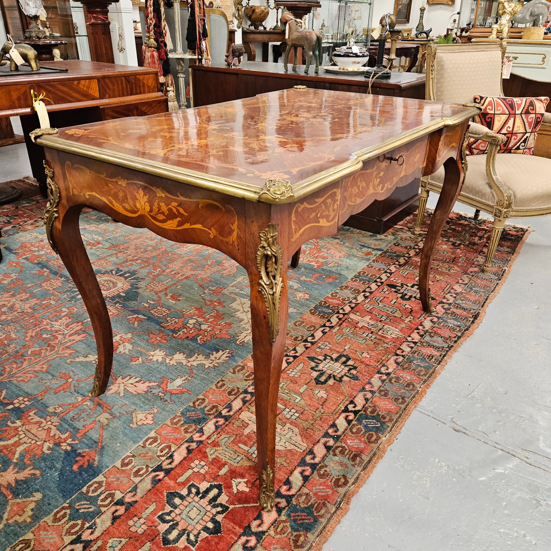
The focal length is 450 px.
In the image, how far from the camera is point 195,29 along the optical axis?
385cm

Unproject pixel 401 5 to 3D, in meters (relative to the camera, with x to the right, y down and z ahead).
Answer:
(2.70, -5.78, 9.65)

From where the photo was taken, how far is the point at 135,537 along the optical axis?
1211 mm

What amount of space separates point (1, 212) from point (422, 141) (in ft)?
9.91

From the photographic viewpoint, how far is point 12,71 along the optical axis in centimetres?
277

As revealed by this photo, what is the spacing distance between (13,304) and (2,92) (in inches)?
48.4

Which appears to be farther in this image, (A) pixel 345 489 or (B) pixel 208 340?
(B) pixel 208 340

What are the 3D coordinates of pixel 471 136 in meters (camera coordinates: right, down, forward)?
(1.08, -0.76, 2.47)

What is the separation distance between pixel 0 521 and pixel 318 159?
4.31 ft

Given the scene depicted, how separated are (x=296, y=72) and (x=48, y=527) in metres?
3.31

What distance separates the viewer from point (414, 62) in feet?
24.1

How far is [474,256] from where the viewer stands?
2832 millimetres

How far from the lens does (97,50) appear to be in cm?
496

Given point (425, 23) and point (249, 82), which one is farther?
point (425, 23)

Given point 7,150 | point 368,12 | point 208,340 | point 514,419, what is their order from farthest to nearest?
point 368,12
point 7,150
point 208,340
point 514,419

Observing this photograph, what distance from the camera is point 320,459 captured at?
1.46m

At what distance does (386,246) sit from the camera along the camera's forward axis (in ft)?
9.67

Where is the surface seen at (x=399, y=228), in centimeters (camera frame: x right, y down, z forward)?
(89, -34, 323)

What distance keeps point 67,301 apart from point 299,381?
50.3 inches

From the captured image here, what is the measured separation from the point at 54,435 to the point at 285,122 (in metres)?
1.33

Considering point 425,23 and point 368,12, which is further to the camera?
point 425,23

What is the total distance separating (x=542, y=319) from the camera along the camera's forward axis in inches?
87.6

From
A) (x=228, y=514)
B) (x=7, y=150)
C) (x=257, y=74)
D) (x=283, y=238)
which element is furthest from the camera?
(x=7, y=150)
